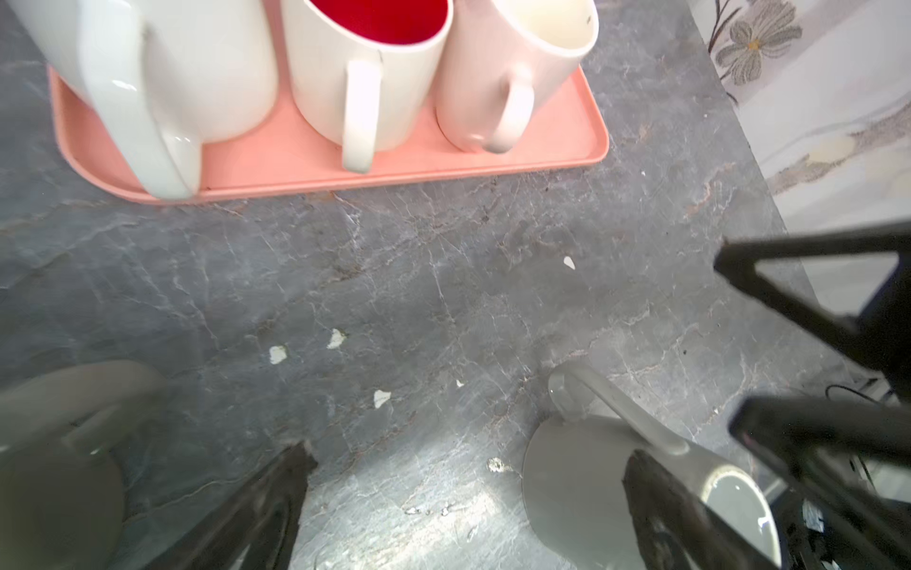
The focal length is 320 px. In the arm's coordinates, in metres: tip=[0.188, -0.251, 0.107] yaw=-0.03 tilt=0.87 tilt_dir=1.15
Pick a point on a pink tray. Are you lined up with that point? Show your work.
Pink tray: at (280, 159)
Where the gripper would land, going straight down: (390, 431)
Offset right in the picture ≈ -0.078 m
Offset up in the picture ≈ 0.146 m
Picture right, in the arm's axes = (cos(yaw), sin(yaw)) = (cos(-0.03), sin(-0.03)) = (1.000, -0.030)
Picture up, in the arm's axes = (-sin(yaw), cos(yaw)) = (0.030, 1.000)
Move = offset right × picture right + offset up × picture up = -0.078 × (1.000, -0.030) + 0.146 × (0.030, 1.000) = (-0.074, 0.148) m
Target = tip + move = (0.188, -0.251) + (-0.074, 0.148) = (0.114, -0.103) m
Distance to move = √((-0.074)² + 0.148²) = 0.165 m
Lined up (within 0.02 m)? 0.165 ≥ 0.02, so no
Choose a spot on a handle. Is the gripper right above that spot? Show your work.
Handle: at (159, 149)
Where the gripper would land, going straight down: (390, 431)
Offset right in the picture ≈ -0.109 m
Offset up in the picture ≈ 0.105 m
Picture right, in the arm's axes = (cos(yaw), sin(yaw)) = (cos(-0.03), sin(-0.03)) = (1.000, -0.030)
Picture up, in the arm's axes = (-sin(yaw), cos(yaw)) = (0.030, 1.000)
Move = offset right × picture right + offset up × picture up = -0.109 × (1.000, -0.030) + 0.105 × (0.030, 1.000) = (-0.106, 0.108) m
Target = tip + move = (0.188, -0.251) + (-0.106, 0.108) = (0.082, -0.143) m
Distance to move = √((-0.106)² + 0.108²) = 0.151 m
Lined up (within 0.02 m)? 0.151 ≥ 0.02, so no
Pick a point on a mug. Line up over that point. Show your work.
Mug: at (365, 52)
Where the gripper would land, going straight down: (390, 431)
Offset right in the picture ≈ -0.040 m
Offset up in the picture ≈ 0.158 m
Picture right, in the arm's axes = (cos(yaw), sin(yaw)) = (cos(-0.03), sin(-0.03)) = (1.000, -0.030)
Picture up, in the arm's axes = (-sin(yaw), cos(yaw)) = (0.030, 1.000)
Move = offset right × picture right + offset up × picture up = -0.040 × (1.000, -0.030) + 0.158 × (0.030, 1.000) = (-0.035, 0.159) m
Target = tip + move = (0.188, -0.251) + (-0.035, 0.159) = (0.153, -0.092) m
Distance to move = √((-0.035)² + 0.159²) = 0.163 m
Lined up before the move (within 0.02 m)? 0.163 ≥ 0.02, so no
